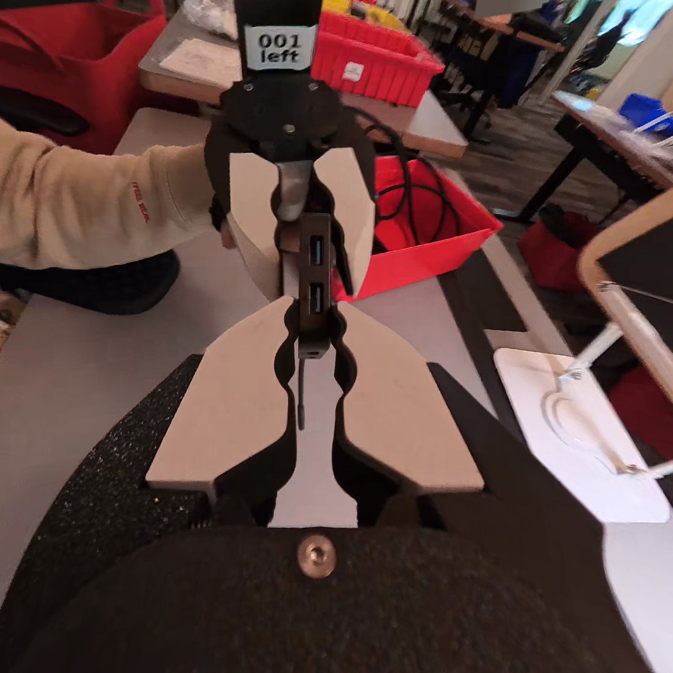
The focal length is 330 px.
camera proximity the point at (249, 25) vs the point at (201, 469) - The point at (201, 469)
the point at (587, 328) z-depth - 72.2 inches
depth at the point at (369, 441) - 2.9 inches
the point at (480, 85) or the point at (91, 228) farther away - The point at (480, 85)
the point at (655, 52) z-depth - 142.6 inches
